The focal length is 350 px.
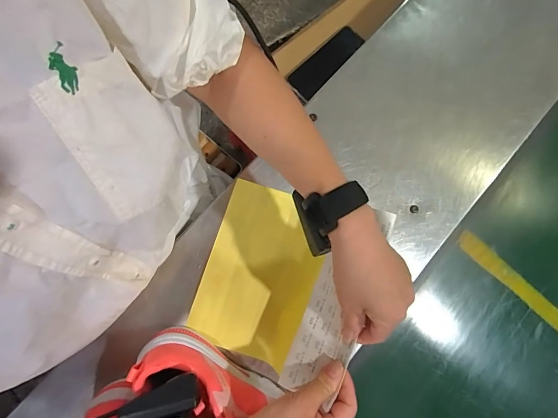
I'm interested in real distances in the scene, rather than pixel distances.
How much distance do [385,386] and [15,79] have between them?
0.51 meters

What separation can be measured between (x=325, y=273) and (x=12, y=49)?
318 millimetres

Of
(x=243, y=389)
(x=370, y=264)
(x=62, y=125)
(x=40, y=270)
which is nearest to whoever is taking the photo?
(x=62, y=125)

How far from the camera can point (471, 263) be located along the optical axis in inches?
19.76

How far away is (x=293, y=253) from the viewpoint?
448mm

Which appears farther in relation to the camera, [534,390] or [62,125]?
[534,390]

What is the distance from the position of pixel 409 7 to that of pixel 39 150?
1.783ft

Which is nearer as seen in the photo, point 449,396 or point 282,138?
point 282,138

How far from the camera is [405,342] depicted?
48.5cm

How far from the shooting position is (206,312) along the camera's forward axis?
44.3 cm

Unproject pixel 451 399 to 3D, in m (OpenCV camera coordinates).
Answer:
(0.231, 0.255, 0.472)

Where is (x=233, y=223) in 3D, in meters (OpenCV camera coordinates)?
(-0.060, 0.018, 0.461)

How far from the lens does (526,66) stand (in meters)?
0.53

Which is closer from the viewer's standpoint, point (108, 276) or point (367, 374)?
point (108, 276)

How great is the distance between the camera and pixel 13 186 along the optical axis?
0.20 meters

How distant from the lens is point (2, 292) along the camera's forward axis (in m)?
0.22

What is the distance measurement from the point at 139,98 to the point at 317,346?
291mm

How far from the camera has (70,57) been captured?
0.654 ft

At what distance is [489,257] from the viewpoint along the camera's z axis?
1.651ft

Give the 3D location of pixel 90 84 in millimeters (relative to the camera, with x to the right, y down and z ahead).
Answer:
(-115, -76, 214)

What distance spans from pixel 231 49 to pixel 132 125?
0.10 meters

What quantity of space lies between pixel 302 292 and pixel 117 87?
0.31 meters

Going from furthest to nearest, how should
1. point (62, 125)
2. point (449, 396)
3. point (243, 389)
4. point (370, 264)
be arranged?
point (449, 396) > point (243, 389) > point (370, 264) > point (62, 125)
